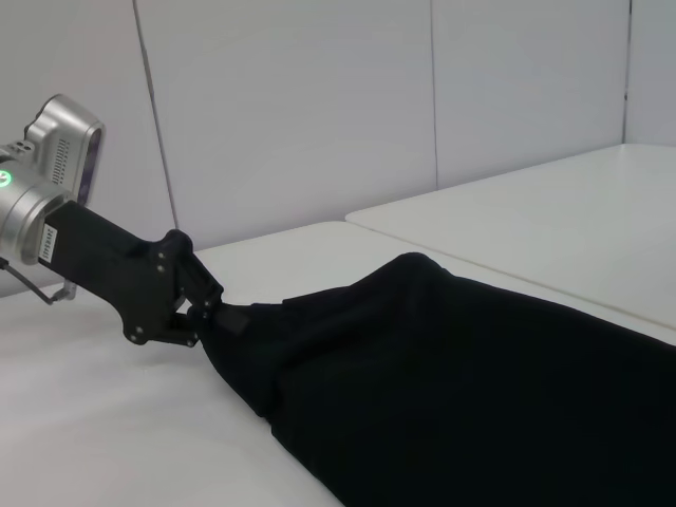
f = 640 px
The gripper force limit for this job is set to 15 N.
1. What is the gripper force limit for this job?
15 N
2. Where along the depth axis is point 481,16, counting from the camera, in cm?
90.7
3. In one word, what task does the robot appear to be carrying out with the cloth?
Folding
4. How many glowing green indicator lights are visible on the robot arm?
One
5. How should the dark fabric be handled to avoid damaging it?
Grip it gently by the edge and move it slowly so that it does not snag or stretch.
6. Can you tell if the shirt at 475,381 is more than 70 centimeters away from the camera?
nope
